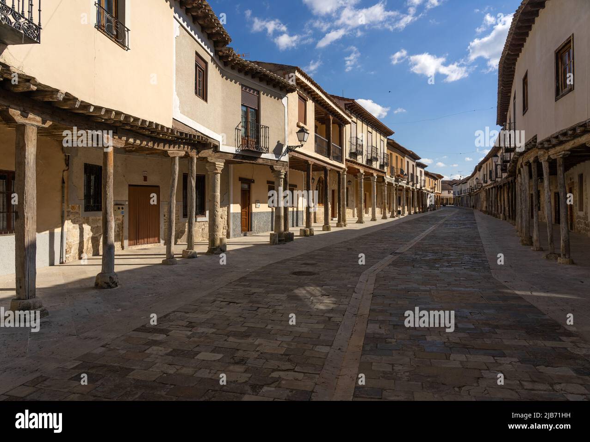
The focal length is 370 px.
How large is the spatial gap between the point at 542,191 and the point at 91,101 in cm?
2797

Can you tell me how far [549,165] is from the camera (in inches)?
655

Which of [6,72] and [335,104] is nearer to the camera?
[6,72]

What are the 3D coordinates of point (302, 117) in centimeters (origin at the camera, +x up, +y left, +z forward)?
(495, -35, 1767)

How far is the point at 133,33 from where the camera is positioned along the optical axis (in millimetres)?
8836

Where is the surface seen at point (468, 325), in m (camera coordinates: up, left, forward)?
(-1.35, -2.25, 4.79)

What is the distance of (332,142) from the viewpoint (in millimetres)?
22498

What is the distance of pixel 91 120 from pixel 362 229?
1624 centimetres

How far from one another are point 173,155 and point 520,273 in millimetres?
8702

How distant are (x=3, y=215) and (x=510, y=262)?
12.2 meters

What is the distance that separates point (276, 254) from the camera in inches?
445

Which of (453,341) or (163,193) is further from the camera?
(163,193)

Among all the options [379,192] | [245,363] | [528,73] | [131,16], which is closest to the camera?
[245,363]

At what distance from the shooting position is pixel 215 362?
372 centimetres

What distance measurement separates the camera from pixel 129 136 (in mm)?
7605

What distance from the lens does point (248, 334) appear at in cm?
451

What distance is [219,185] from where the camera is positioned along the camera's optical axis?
11829 millimetres

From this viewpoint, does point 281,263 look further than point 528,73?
No

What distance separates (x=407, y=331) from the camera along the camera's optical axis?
461 centimetres

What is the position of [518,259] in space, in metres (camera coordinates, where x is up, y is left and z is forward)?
(-1.06, -6.18, 10.25)

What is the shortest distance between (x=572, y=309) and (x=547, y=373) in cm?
266

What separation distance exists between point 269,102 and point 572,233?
1446 centimetres
